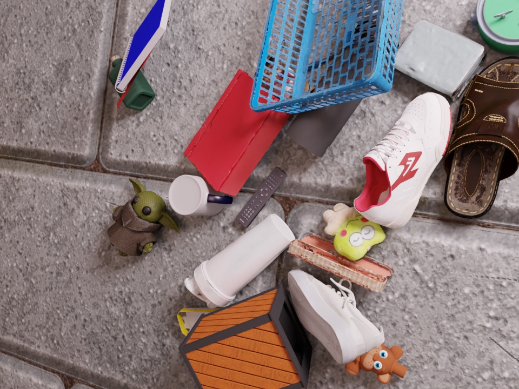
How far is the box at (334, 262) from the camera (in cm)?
88.6
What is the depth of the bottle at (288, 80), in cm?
93.8
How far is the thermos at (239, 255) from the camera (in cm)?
95.8
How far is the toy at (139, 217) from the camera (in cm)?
107.2
